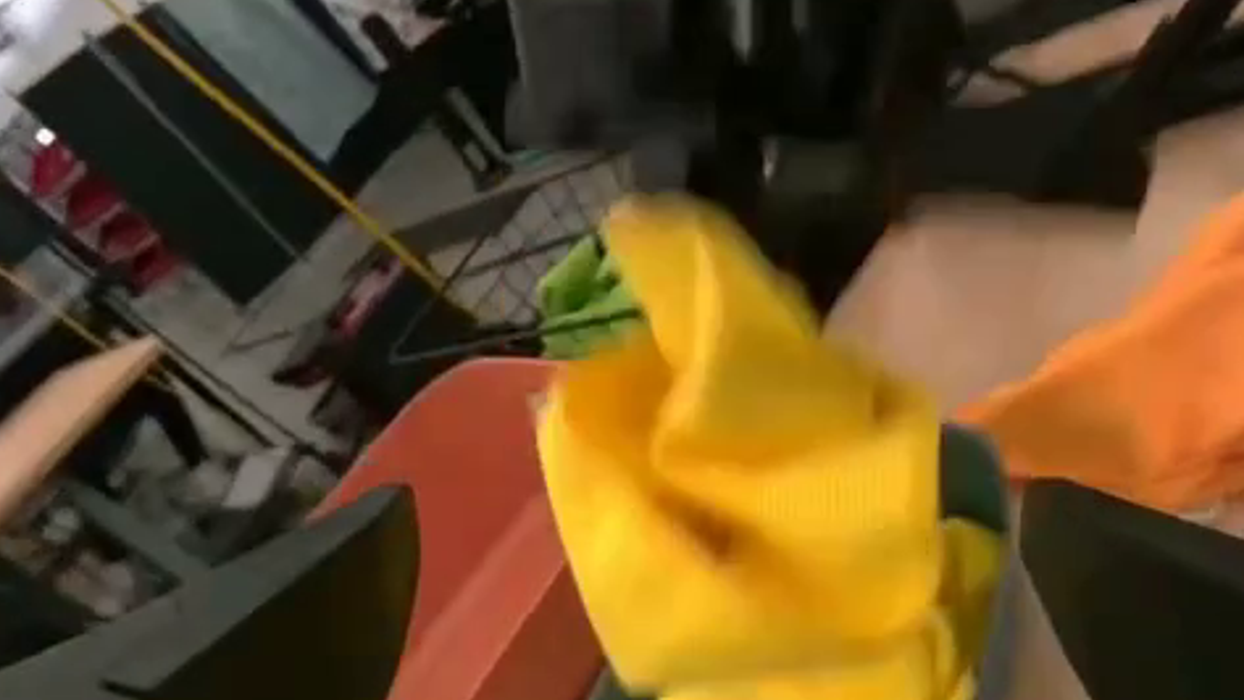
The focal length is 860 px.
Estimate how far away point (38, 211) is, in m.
2.583
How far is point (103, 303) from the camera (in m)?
2.687
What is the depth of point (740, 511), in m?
0.255
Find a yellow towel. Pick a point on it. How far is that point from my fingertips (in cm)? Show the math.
Where the fingertips would meet: pixel (717, 529), depth ~ 11.0 cm
Yellow towel: pixel (785, 585), depth ~ 26.3 cm
Ahead = object depth - fingertip depth = 26.3 - 11.0 = 15.3 cm
Right of the fingertips ~ 3.5 cm
Down from the fingertips ~ 4.4 cm
Total distance = sqrt(ahead**2 + right**2 + down**2) = sqrt(15.3**2 + 3.5**2 + 4.4**2) = 16.3 cm
